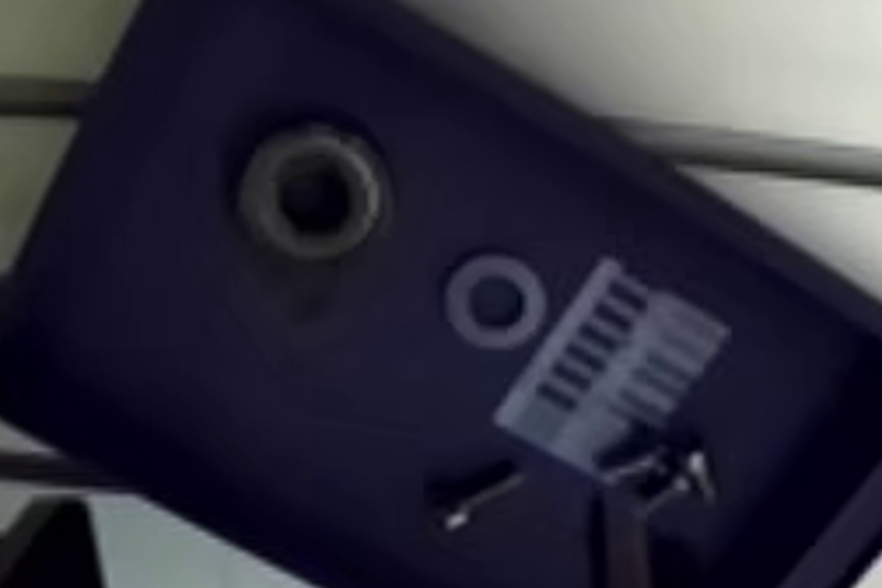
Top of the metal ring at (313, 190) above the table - 1.9 centimeters
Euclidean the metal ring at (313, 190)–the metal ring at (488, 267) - 4.4 centimeters
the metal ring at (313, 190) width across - 3.2 centimeters
